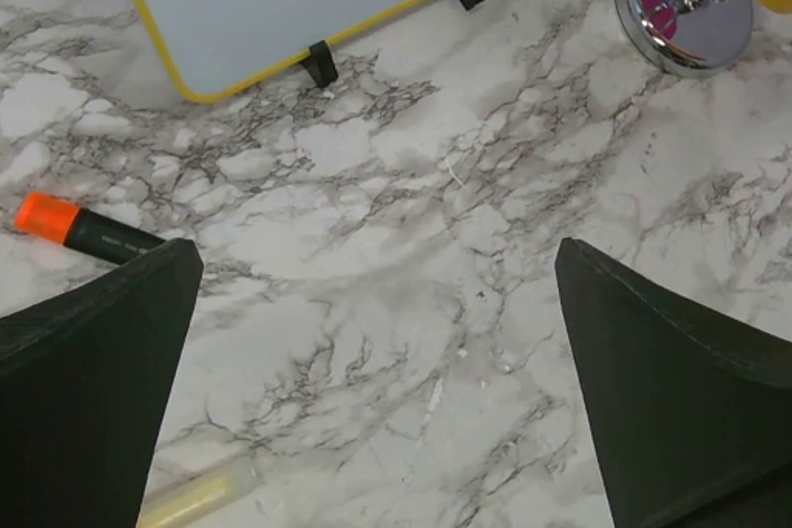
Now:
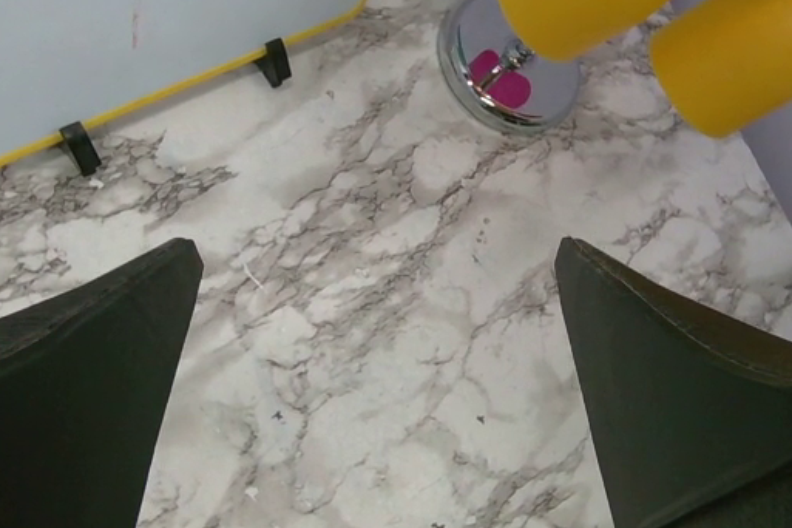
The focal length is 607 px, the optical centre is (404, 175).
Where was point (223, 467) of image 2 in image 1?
[439, 331]
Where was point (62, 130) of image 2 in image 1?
[311, 47]
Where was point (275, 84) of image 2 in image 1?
[469, 6]
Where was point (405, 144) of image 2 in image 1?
[581, 62]
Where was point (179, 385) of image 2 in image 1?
[403, 264]
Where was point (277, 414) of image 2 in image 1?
[480, 293]
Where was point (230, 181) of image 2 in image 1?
[435, 94]
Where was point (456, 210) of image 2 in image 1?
[627, 125]
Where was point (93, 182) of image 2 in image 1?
[326, 94]
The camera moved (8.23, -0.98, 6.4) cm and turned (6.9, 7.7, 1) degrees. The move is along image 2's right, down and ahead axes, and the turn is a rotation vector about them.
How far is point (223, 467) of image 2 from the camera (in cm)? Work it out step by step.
Match in image 1: (439, 331)
Lens distortion: small
Corrected for the turn = (439, 331) rotated by (-6.9, -7.7, -1) degrees = (360, 412)
Parallax in x = 360 - 223 = 137 px
Pixels from centre = 360 - 404 = -44 px
Depth = (focal length * move right - pixels from centre * move ahead) / parallax = (607 * 8.23 - (-44) * 6.4) / 137 = (4995.61 - (-281.6)) / 137 = 5277.21 / 137 = 38.5 cm
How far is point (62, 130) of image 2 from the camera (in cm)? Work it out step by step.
Match in image 1: (311, 47)
Lens distortion: small
Corrected for the turn = (311, 47) rotated by (-6.9, -7.7, -1) degrees = (226, 122)
Parallax in x = 226 - 62 = 164 px
Pixels from centre = 226 - 404 = -178 px
Depth = (focal length * move right - pixels from centre * move ahead) / parallax = (607 * 8.23 - (-178) * 6.4) / 164 = (4995.61 - (-1139.2)) / 164 = 6134.81 / 164 = 37.4 cm
